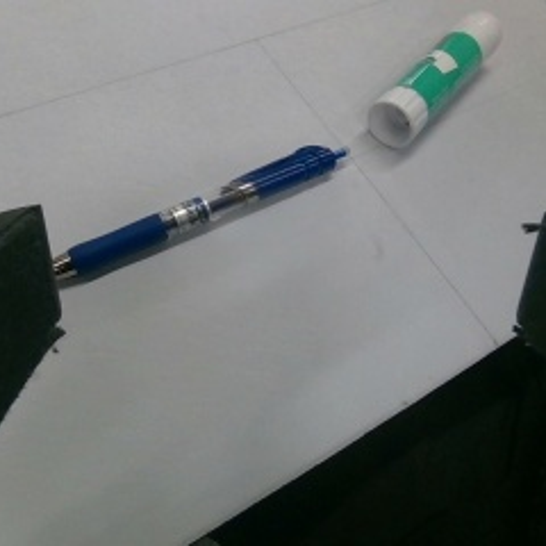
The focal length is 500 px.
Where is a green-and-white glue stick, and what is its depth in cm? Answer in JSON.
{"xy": [412, 101], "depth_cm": 22.8}
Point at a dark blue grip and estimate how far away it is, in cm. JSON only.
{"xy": [96, 255], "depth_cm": 19.2}
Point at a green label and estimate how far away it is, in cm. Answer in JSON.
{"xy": [437, 76], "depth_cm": 23.7}
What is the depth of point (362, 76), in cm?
26.6
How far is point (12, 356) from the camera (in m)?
0.08
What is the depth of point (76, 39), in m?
0.26
